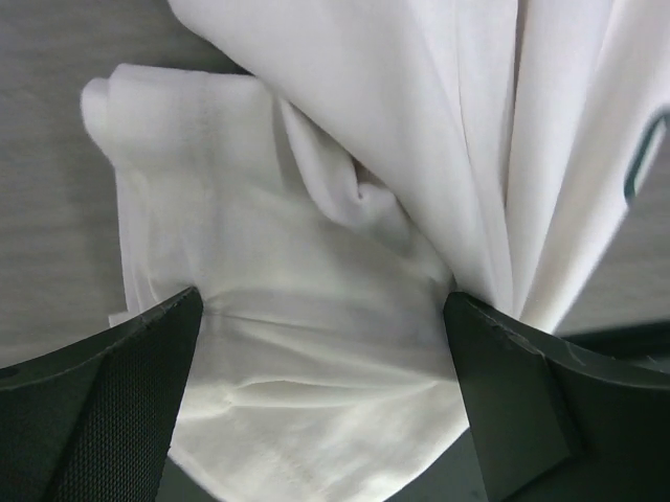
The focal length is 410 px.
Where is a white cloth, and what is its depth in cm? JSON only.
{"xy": [494, 117], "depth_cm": 13.4}
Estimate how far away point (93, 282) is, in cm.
15.1
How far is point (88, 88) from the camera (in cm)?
12.6
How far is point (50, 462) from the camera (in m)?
0.068
